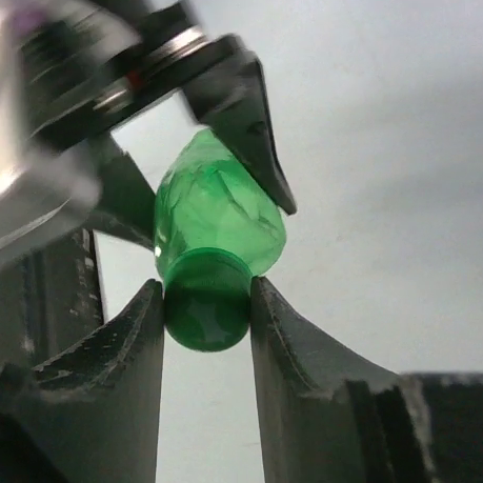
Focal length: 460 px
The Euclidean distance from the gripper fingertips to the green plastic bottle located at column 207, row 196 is 0.045 m.
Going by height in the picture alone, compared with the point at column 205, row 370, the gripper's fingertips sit higher.
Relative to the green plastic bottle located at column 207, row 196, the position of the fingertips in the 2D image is lower.
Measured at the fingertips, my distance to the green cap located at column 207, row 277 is 0.012 m.
